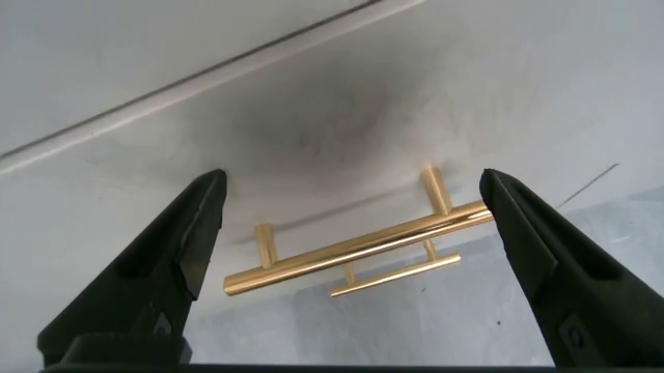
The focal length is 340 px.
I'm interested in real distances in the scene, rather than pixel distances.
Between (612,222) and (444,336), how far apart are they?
1.122ft

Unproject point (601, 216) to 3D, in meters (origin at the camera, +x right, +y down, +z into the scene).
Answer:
(0.461, 0.048, 0.563)

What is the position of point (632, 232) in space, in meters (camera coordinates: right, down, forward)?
(0.499, 0.074, 0.546)

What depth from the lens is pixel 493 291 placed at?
22.81 inches

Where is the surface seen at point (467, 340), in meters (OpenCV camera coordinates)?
(0.237, 0.263, 0.573)

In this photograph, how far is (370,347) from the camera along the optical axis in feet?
2.017

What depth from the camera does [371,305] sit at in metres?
0.629

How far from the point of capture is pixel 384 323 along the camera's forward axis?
24.36 inches

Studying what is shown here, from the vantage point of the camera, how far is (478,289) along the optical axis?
586 mm

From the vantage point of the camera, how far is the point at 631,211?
0.554 m

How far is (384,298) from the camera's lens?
62.4cm

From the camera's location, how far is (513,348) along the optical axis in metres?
0.551

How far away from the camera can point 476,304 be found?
0.582m
